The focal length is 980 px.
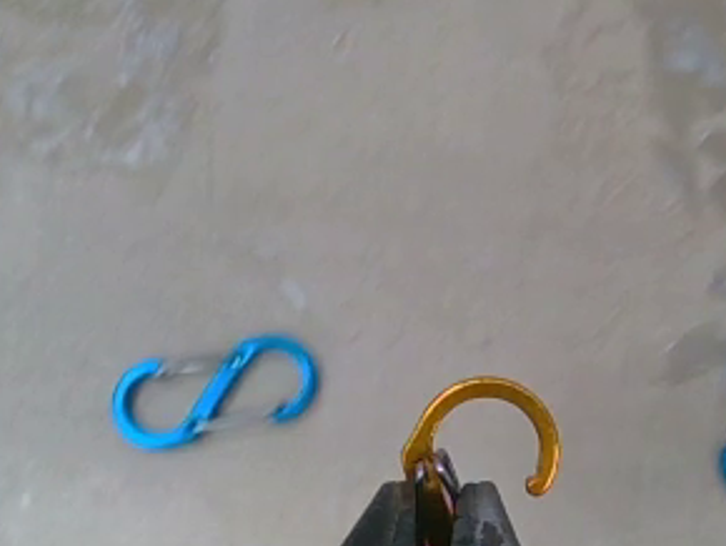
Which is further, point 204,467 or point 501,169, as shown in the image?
point 501,169

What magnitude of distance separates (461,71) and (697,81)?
2.82 inches

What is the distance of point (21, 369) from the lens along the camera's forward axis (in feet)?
0.86

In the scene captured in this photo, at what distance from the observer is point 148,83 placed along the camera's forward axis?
27.9 cm

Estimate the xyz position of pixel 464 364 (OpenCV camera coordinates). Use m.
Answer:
(0.028, 0.025, 0.267)

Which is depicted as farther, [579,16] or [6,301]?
[579,16]

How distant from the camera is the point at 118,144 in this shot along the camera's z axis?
27.5cm

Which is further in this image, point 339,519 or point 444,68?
point 444,68

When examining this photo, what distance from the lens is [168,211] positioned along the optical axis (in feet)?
0.89

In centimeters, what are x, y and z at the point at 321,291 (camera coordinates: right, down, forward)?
(-1.1, 0.5, 26.9)

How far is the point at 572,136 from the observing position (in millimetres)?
282

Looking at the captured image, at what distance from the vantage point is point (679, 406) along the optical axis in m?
0.27

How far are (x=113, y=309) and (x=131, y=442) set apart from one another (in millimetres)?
35

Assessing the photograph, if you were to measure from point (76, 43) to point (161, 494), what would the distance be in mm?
124

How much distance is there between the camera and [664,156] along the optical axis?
282 mm

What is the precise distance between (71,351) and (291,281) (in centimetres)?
5.9

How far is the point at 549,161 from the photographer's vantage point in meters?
0.28
